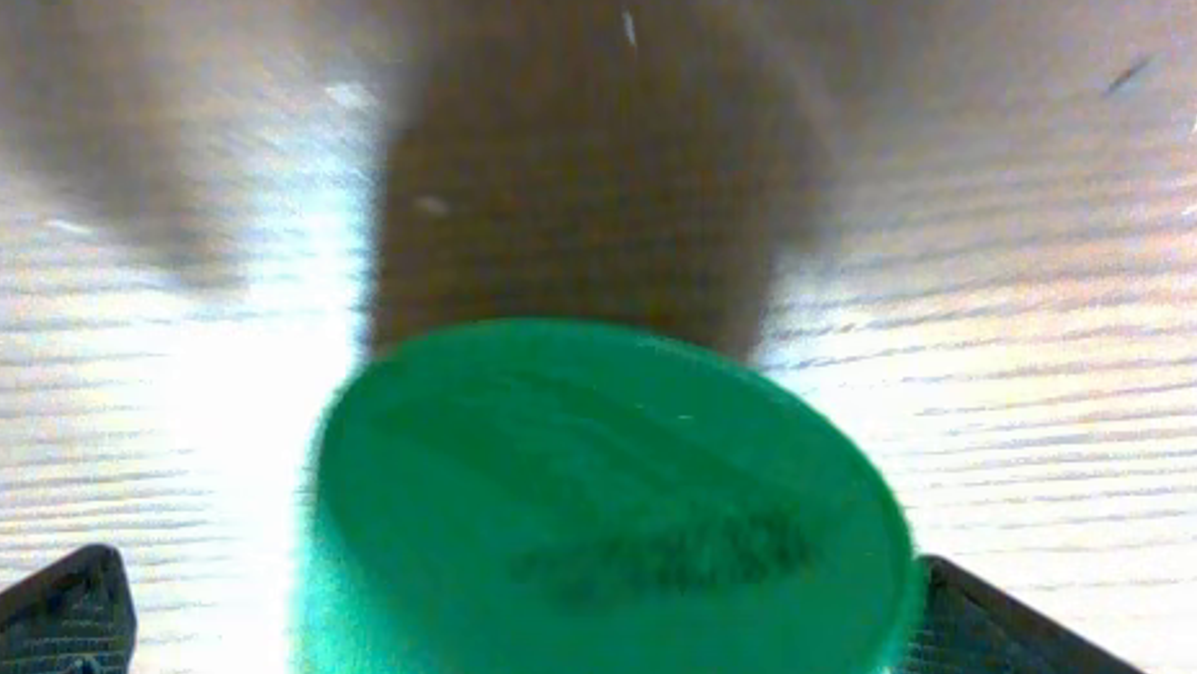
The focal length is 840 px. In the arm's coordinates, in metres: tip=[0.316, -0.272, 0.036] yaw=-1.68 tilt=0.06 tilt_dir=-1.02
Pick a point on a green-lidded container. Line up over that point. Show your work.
Green-lidded container: pixel (656, 566)
Going straight down, the gripper lands at: (500, 424)
Error right in the image ≈ 0.015 m
Error up in the image ≈ 0.013 m, after correcting for the viewing angle (in raw pixels, the point is below the landing spot)
Image right, in the arm's axes = (cos(yaw), sin(yaw)) = (cos(-1.68), sin(-1.68)) = (-0.109, -0.994)
Image up, in the arm's axes = (-sin(yaw), cos(yaw)) = (0.994, -0.109)
Move = error right × image right + error up × image up = 0.015 × (-0.109, -0.994) + 0.013 × (0.994, -0.109) = (0.011, -0.016) m
Goal = tip + move = (0.316, -0.272) + (0.011, -0.016) = (0.327, -0.288) m
Distance to move = √(0.011² + (-0.016)²) = 0.019 m
Already lined up (within 0.02 m)? 0.019 < 0.02, so yes
